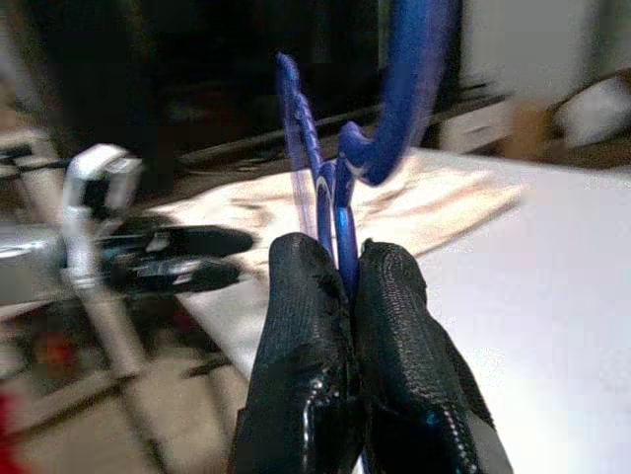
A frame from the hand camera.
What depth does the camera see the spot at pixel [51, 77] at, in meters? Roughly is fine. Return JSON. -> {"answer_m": 1.04}
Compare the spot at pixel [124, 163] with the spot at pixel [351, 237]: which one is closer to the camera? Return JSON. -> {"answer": "spot at pixel [351, 237]"}
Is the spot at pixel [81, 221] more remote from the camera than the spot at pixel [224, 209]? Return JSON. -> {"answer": false}
